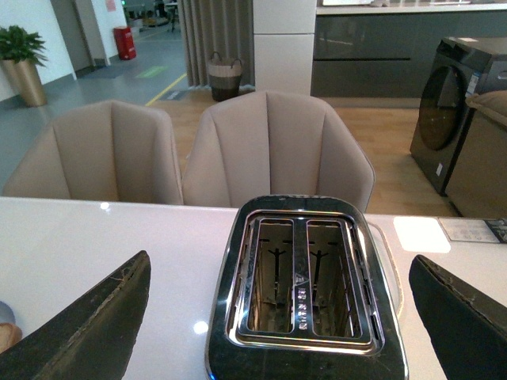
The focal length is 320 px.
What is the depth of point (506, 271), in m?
0.546
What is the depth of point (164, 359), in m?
0.426
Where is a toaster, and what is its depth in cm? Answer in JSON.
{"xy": [230, 317], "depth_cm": 25.7}
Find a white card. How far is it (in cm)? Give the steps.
Pixel: (421, 233)
Opposite edges: (397, 234), (444, 234)
Size in the image = 444 - 397 = 47 px
Real size ≈ 9.6 cm
Distance from the camera = focal length · real size / size in the image = 320 · 9.6 / 47 = 65.4 cm
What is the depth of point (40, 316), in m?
0.490
